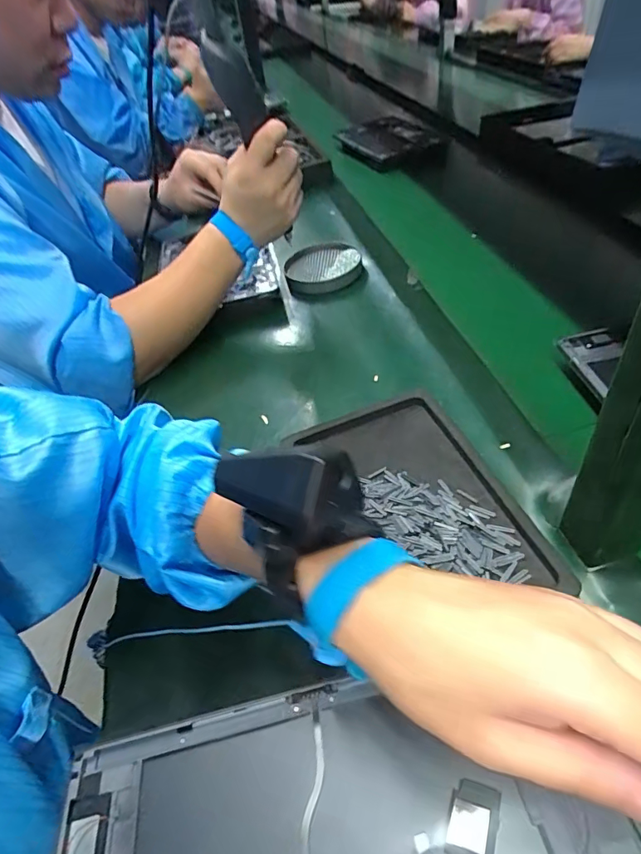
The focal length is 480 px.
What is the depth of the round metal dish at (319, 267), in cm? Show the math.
Endpoints: (285, 279), (362, 260)
Physical span: about 11.4 cm
Span in pixels = sqrt((362 - 285)^2 + (279 - 260)^2) = 79 px
Depth = focal length * physical span / span in pixels = 480 * 11.4 / 79 = 69.3 cm
